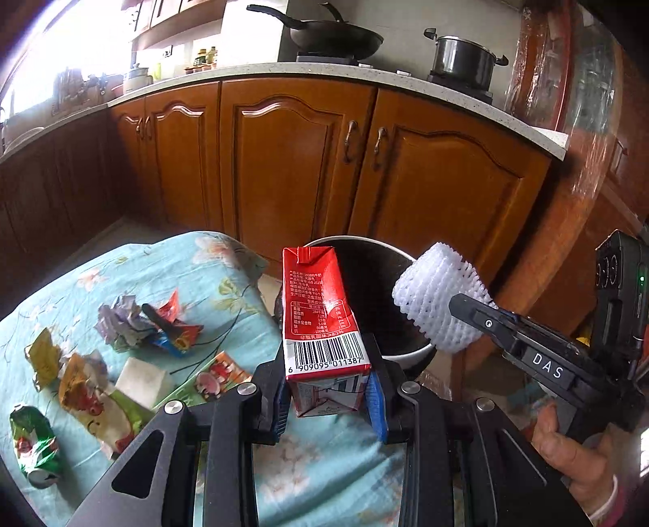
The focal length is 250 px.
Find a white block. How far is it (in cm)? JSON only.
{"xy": [142, 381], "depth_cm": 15.7}
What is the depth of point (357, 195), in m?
0.640
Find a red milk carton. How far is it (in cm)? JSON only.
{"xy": [325, 357], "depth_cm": 9.6}
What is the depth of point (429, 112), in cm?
44.0
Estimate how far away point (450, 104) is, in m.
0.407
